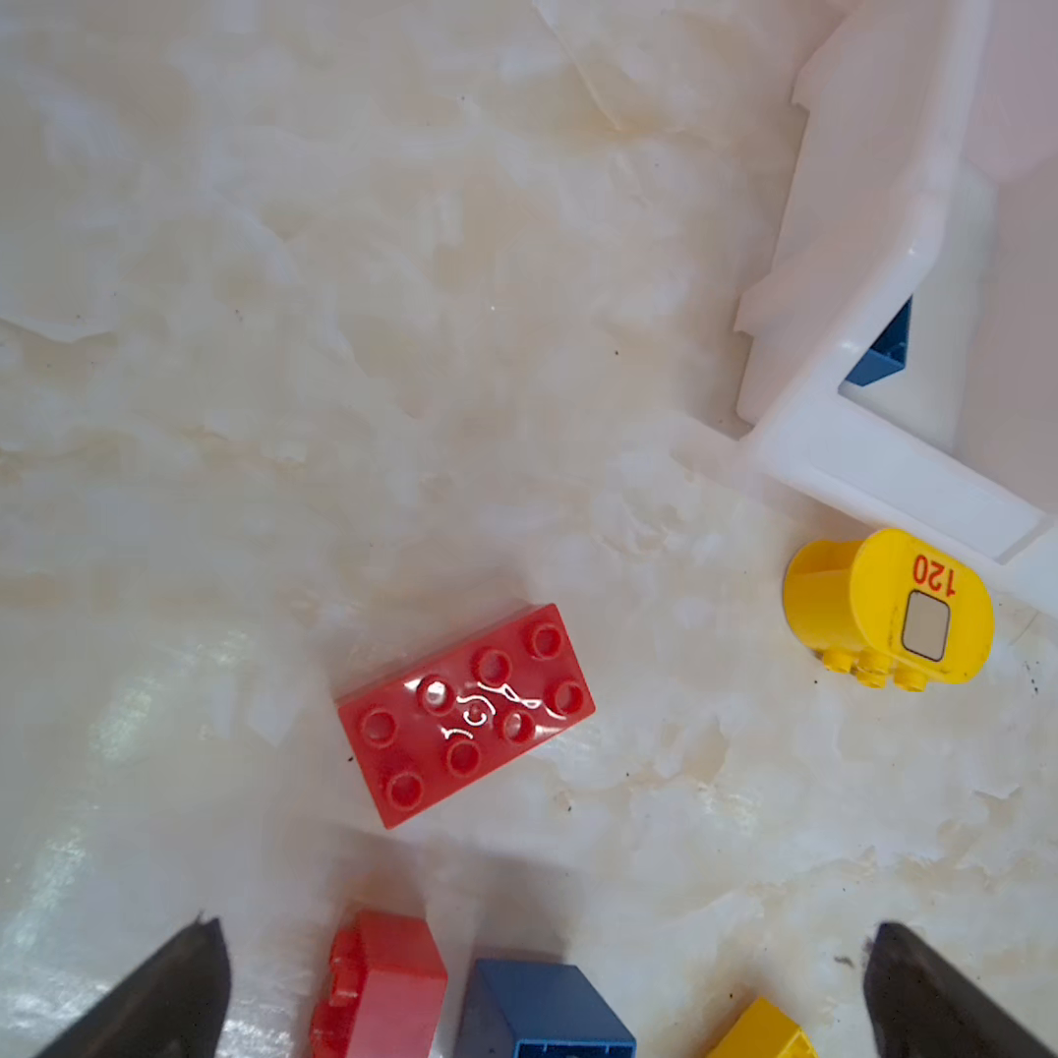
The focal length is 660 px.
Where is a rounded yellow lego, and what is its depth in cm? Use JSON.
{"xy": [889, 608], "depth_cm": 21.0}
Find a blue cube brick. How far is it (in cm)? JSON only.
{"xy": [542, 1046], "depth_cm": 15.5}
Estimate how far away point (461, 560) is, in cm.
19.7
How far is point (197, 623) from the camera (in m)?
0.17
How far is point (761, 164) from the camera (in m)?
0.24
